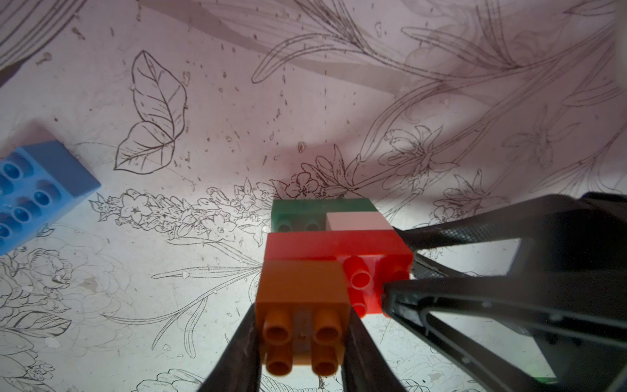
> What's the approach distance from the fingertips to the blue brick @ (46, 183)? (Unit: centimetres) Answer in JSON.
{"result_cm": 4.1}
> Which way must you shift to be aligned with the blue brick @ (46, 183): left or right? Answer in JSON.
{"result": "left"}
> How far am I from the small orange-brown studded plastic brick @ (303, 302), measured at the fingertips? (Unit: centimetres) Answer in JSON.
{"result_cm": 2.9}
